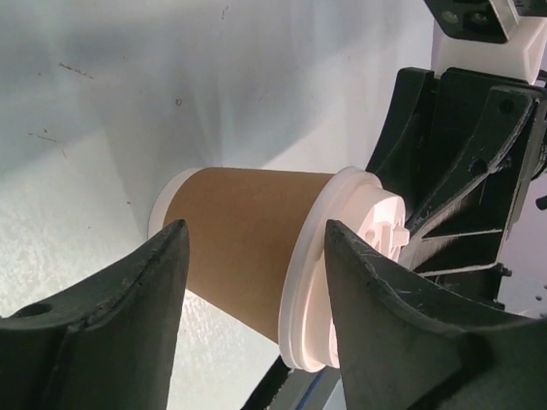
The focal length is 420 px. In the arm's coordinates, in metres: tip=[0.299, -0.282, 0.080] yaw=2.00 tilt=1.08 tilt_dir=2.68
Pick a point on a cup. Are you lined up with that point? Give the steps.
Cup: pixel (256, 211)
Where the gripper would land, going straight down: (120, 191)
Gap right in the image ~ 0.025 m
Gap up in the image ~ -0.005 m
Image right, in the arm's axes = (cos(yaw), sin(yaw)) = (cos(2.00), sin(2.00)) = (-0.416, 0.909)
Image up, in the arm's axes = (-sin(yaw), cos(yaw)) = (-0.909, -0.416)
Move = gap right * image right + gap up * image up = 0.025 * (-0.416, 0.909) + (-0.005) * (-0.909, -0.416) = (-0.006, 0.025) m
Goal = tip + move = (0.299, -0.282) + (-0.006, 0.025) = (0.293, -0.257) m
Distance to move = sqrt((-0.006)**2 + 0.025**2) = 0.026 m
Lined up (within 0.02 m)? 0.026 >= 0.02, so no
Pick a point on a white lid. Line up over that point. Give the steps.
White lid: pixel (352, 202)
Where the gripper would land, going straight down: (120, 191)
Gap right in the image ~ 0.038 m
Gap up in the image ~ 0.002 m
Image right, in the arm's axes = (cos(yaw), sin(yaw)) = (cos(2.00), sin(2.00)) = (-0.416, 0.909)
Image up, in the arm's axes = (-sin(yaw), cos(yaw)) = (-0.909, -0.416)
Move = gap right * image right + gap up * image up = 0.038 * (-0.416, 0.909) + 0.002 * (-0.909, -0.416) = (-0.018, 0.034) m
Goal = tip + move = (0.299, -0.282) + (-0.018, 0.034) = (0.281, -0.248) m
Distance to move = sqrt((-0.018)**2 + 0.034**2) = 0.038 m
Lined up already (within 0.02 m)? 0.038 >= 0.02, so no
